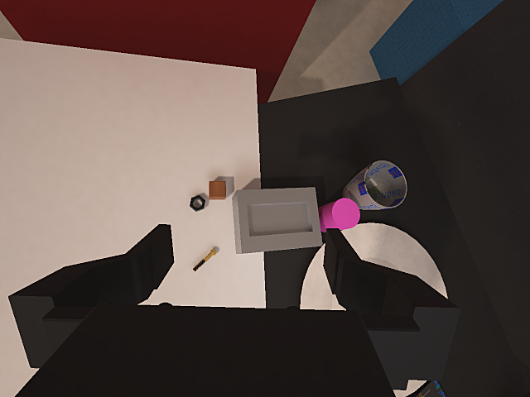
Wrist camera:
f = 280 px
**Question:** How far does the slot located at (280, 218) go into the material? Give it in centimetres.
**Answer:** About 1.1 centimeters.

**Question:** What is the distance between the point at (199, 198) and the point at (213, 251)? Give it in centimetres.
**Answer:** About 7.5 centimeters.

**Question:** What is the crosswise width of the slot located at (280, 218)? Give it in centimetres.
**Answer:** About 4.0 centimeters.

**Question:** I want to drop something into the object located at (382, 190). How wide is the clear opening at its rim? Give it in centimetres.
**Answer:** About 6.4 centimeters.

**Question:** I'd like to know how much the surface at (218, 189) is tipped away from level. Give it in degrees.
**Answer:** About 0°.

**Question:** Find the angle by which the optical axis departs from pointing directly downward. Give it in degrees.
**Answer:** About 18°.

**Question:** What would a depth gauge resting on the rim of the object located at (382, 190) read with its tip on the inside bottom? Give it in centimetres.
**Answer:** About 7.7 centimeters.

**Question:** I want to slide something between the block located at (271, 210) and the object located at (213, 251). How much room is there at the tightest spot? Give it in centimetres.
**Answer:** About 2.7 centimeters.

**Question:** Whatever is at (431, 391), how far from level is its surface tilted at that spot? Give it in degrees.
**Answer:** About 0°.

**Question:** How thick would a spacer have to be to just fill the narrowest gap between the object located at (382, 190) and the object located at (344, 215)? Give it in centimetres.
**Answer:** About 1.3 centimeters.

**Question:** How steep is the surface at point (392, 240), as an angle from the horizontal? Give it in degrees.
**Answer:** About 8°.

